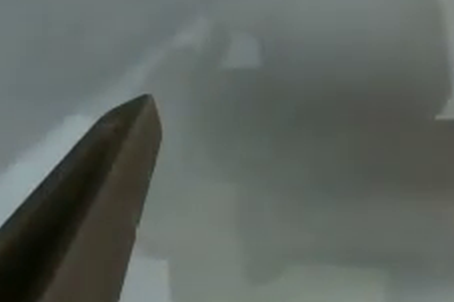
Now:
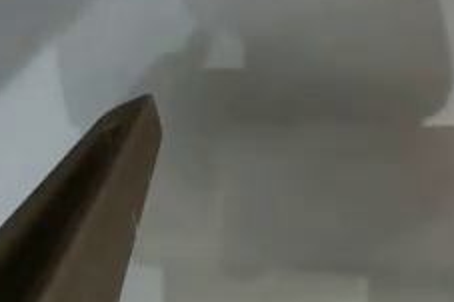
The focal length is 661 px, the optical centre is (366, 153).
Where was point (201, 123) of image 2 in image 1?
[219, 116]
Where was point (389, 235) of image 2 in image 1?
[405, 235]
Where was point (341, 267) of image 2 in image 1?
[356, 266]
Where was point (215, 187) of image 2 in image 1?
[231, 181]
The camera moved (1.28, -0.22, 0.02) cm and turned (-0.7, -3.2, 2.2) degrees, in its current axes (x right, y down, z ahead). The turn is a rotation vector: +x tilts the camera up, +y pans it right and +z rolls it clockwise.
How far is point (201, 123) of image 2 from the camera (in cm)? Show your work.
Same point in image 1: (219, 116)
Lens distortion: small
With the camera's turn undone = (219, 116) rotated by (0.7, 3.2, -2.2) degrees = (256, 113)
Disparity in x = 256 - 201 = 55 px
Pixels from centre = 256 - 366 = -110 px
Depth = (focal length * move right - pixels from centre * move ahead) / disparity = (661 * 1.28 - (-110) * 0.02) / 55 = (846.08 - (-2.2)) / 55 = 848.28 / 55 = 15.4 cm
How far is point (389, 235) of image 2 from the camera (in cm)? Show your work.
Same point in image 1: (405, 235)
Lens distortion: small
With the camera's turn undone = (405, 235) rotated by (0.7, 3.2, -2.2) degrees = (445, 225)
Disparity in x = 445 - 389 = 56 px
Pixels from centre = 445 - 366 = 79 px
Depth = (focal length * move right - pixels from centre * move ahead) / disparity = (661 * 1.28 - 79 * 0.02) / 56 = (846.08 - 1.58) / 56 = 844.5 / 56 = 15.1 cm
